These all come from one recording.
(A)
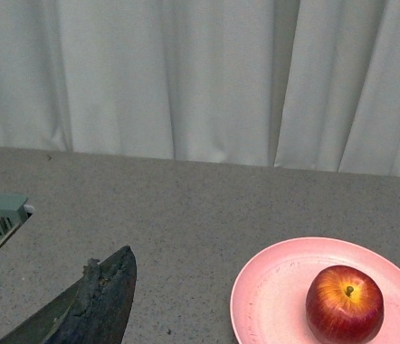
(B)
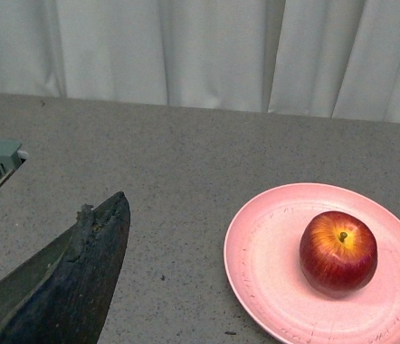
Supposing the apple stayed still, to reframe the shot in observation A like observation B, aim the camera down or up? down
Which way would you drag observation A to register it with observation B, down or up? up
